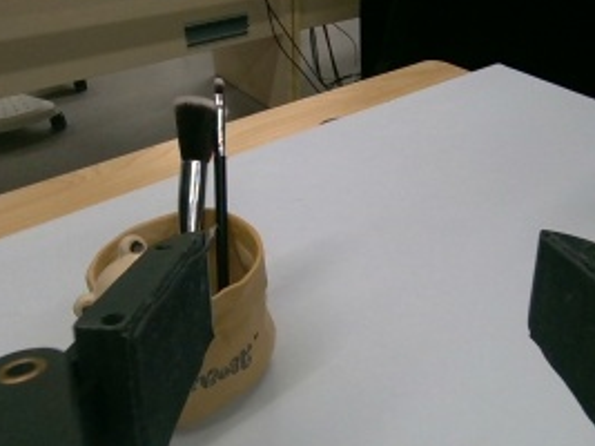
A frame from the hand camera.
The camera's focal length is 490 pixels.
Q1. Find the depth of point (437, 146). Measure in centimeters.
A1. About 45.2 cm

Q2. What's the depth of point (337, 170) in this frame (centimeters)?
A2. About 42.0 cm

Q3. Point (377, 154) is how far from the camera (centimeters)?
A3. About 44.0 cm

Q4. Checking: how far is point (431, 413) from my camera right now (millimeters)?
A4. About 239 mm

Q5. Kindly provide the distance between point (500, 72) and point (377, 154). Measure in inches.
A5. About 10.6 in

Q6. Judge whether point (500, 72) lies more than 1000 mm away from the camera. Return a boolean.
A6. False

